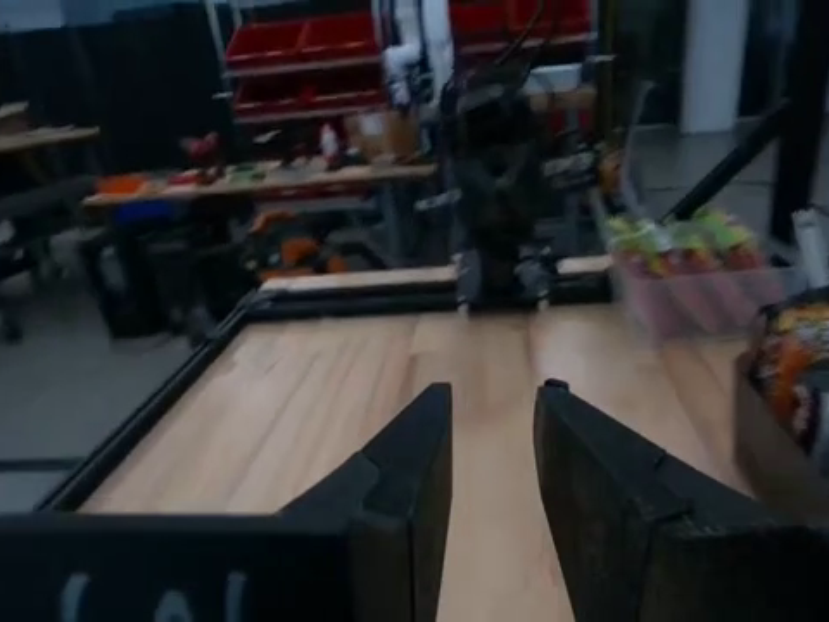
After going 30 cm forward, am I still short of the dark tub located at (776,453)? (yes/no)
No.

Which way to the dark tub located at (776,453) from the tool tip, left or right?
Right, judging by the image.

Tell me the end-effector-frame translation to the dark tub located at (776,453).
It's 19.9 cm to the right, 15.1 cm down and 21.2 cm forward.

